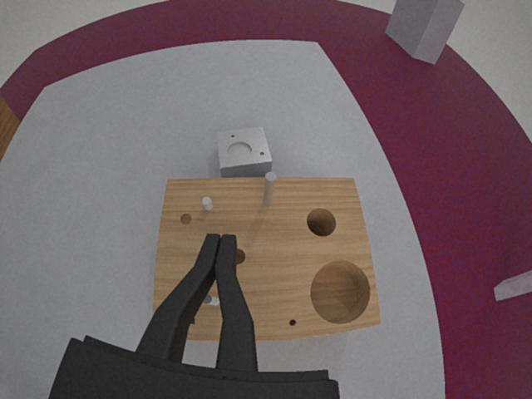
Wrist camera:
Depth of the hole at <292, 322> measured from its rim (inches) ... 0.3 inches
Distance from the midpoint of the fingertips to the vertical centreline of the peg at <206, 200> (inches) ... 1.8 inches
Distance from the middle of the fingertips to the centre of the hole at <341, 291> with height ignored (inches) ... 3.7 inches
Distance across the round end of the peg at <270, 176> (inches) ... 0.3 inches
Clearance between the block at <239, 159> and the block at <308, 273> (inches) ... 1.4 inches
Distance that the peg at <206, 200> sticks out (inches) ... 0.4 inches
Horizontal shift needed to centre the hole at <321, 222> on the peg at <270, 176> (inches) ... 2.0 inches
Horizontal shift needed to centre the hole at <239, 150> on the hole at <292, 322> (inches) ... 7.6 inches
